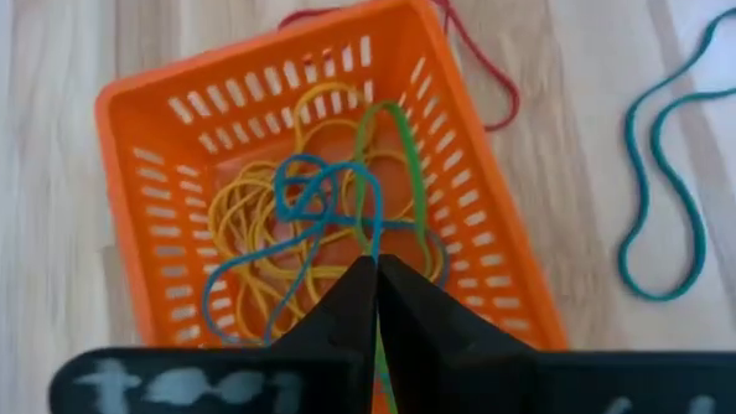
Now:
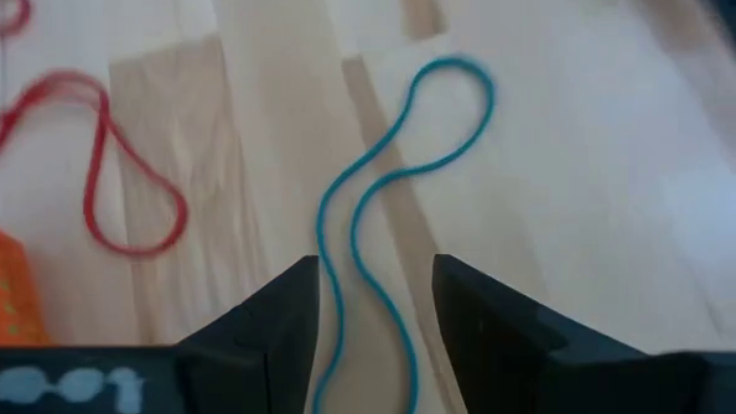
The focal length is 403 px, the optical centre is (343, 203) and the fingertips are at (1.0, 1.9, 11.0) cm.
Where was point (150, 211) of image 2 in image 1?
[487, 95]
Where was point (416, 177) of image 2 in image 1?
[708, 102]
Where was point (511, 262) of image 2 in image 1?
out of view
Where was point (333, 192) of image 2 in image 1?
[639, 104]
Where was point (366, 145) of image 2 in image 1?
[665, 70]
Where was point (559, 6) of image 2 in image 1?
out of view
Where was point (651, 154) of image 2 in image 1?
out of view
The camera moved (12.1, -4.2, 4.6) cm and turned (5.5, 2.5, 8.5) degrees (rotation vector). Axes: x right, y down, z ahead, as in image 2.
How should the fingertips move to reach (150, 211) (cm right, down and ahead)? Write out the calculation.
Match in image 1: (487, 95)
Lens distortion: small
Corrected for the turn = (487, 95) rotated by (-5.5, -2.5, -8.5) degrees = (450, 119)
Shift in x = 450 − 150 = 300 px
Pixels from centre = 450 − 343 = 107 px
Depth = (focal length × move right − pixels from centre × move ahead) / shift = (403 × 12.1 − 107 × 4.6) / 300 = (4876.3 − 492.2) / 300 = 4384.1 / 300 = 14.6 cm
Right of the camera = (x − centre x) × depth / focal length = (150 − 343) × 14.6 / 403 = -7.0 cm
Down from the camera = (y − centre y) × depth / focal length = (211 − 203) × 14.6 / 403 = 0.3 cm
Offset = (right, down, depth) − fingertips = (-7.0, 0.3, 14.6) − (1.0, 1.9, 11.0) = (-8.0, -1.6, 3.6) cm
Between the fingers? no
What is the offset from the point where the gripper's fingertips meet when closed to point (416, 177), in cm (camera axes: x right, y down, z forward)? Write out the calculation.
Match in image 1: (708, 102)
Lens distortion: small
Corrected for the turn = (708, 102) rotated by (-5.5, -2.5, -8.5) degrees = (654, 97)
Shift in x = 654 − 416 = 238 px
Pixels from centre = 654 − 343 = 311 px
Depth = (focal length × move right − pixels from centre × move ahead) / shift = (403 × 12.1 − 311 × 4.6) / 238 = (4876.3 − 1430.6) / 238 = 3445.7 / 238 = 14.5 cm
Right of the camera = (x − centre x) × depth / focal length = (416 − 343) × 14.5 / 403 = 2.6 cm
Down from the camera = (y − centre y) × depth / focal length = (177 − 203) × 14.5 / 403 = -0.9 cm
Offset = (right, down, depth) − fingertips = (2.6, -0.9, 14.5) − (1.0, 1.9, 11.0) = (1.6, -2.8, 3.5) cm
Between the fingers? no
